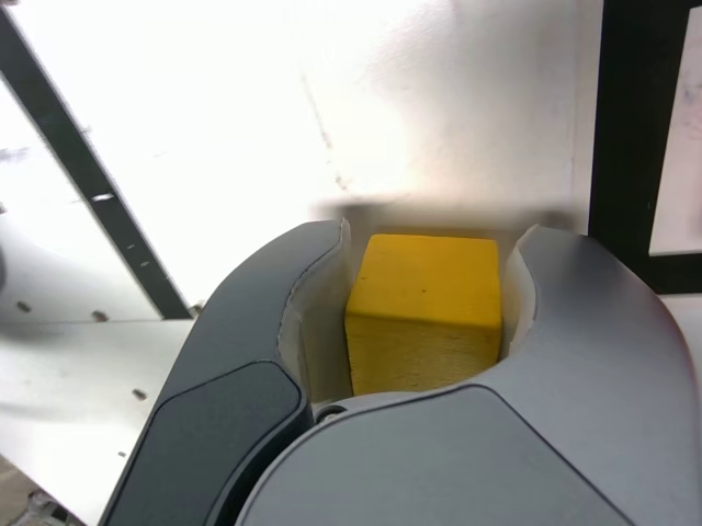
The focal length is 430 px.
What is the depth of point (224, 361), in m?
0.077
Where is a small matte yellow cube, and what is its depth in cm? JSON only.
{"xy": [422, 307], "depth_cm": 11.2}
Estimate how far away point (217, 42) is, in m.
0.127
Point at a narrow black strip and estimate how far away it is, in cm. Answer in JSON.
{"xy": [25, 77], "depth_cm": 15.0}
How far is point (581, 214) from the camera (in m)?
0.134
